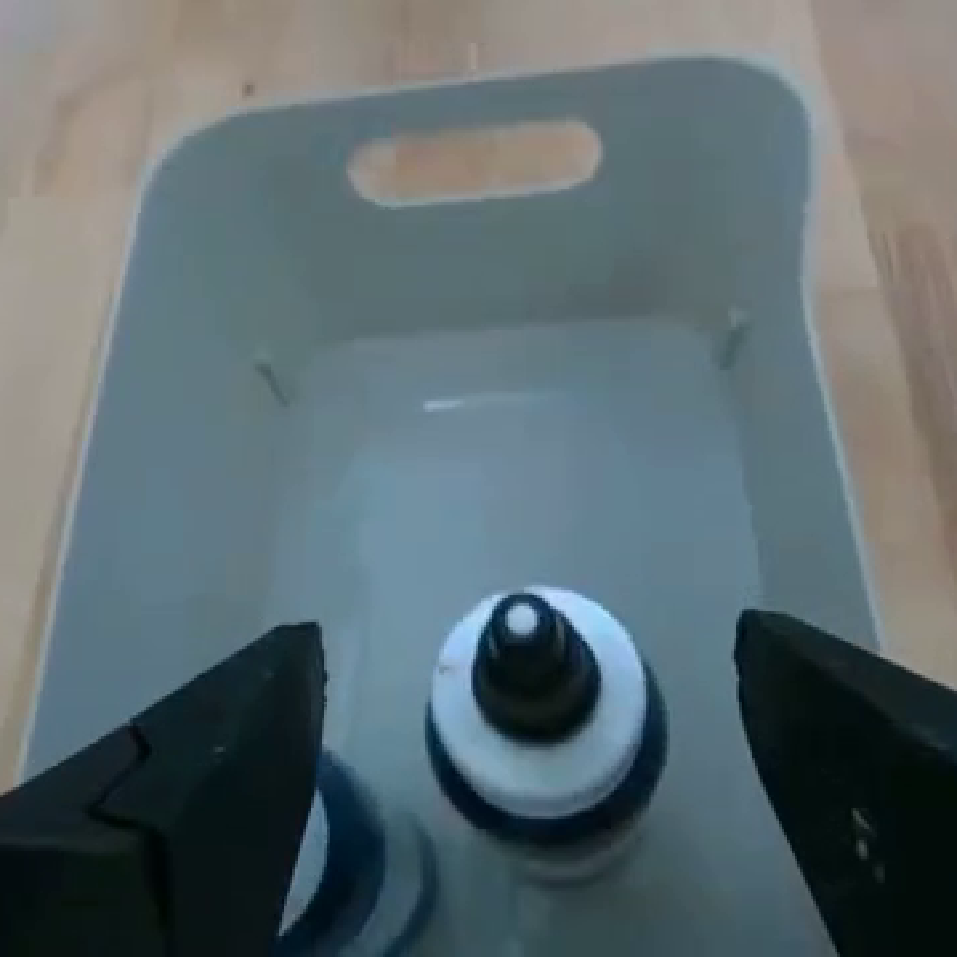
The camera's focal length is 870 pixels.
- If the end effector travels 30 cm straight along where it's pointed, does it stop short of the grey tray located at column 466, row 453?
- no
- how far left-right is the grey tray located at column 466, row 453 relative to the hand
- left by 0.5 cm
